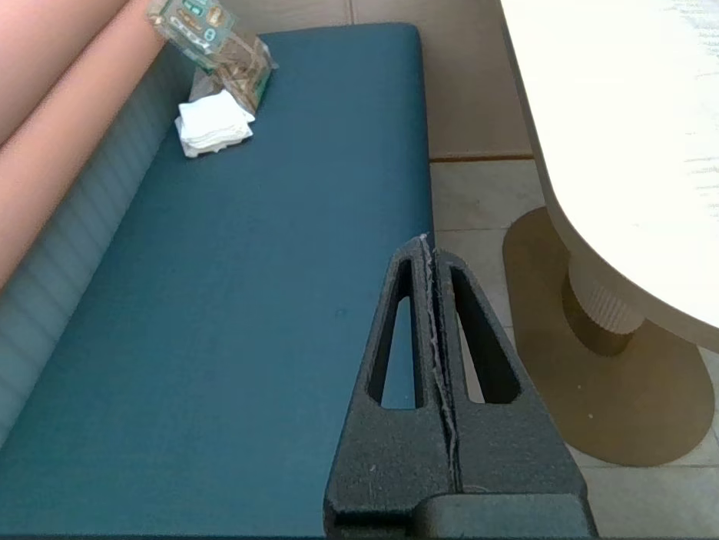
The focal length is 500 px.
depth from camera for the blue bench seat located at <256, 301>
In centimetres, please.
69.1

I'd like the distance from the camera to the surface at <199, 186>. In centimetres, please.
87.6

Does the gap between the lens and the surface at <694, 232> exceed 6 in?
yes

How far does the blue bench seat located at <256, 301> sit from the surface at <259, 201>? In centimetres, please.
21.4

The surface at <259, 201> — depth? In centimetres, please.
83.5

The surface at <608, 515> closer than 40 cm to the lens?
no

